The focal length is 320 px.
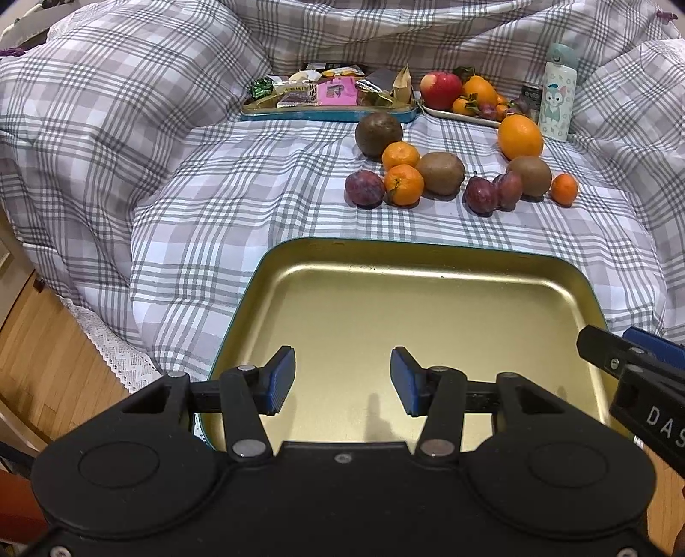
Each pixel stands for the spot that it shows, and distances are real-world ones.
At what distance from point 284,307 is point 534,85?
0.65 meters

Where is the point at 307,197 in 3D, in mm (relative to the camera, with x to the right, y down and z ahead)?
(-42, -91, 342)

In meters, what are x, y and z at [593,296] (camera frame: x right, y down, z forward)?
(0.230, 0.015, 0.231)

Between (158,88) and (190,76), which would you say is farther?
(190,76)

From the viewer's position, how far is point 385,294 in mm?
285

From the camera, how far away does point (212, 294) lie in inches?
11.58

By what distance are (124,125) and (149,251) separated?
0.19 meters

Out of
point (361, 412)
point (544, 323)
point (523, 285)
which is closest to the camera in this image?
point (361, 412)

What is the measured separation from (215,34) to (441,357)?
640 mm

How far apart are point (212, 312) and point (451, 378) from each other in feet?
0.81

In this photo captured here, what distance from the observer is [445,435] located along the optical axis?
6.4cm

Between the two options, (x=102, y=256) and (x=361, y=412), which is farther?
(x=102, y=256)

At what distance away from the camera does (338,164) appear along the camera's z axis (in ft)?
1.28

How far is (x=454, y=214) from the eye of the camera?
12.83 inches

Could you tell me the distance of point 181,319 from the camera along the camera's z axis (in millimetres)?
271

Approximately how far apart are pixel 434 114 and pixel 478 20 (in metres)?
0.23

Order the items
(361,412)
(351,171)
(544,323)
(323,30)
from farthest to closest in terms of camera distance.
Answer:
(323,30) → (351,171) → (544,323) → (361,412)

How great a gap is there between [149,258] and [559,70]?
69.9 centimetres

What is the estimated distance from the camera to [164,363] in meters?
0.25

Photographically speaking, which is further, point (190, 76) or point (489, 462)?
point (190, 76)

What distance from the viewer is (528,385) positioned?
0.270 feet

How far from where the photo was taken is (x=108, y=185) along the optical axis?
1.055ft

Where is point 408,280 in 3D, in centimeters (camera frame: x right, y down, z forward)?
(5.8, 0.0, 29.3)
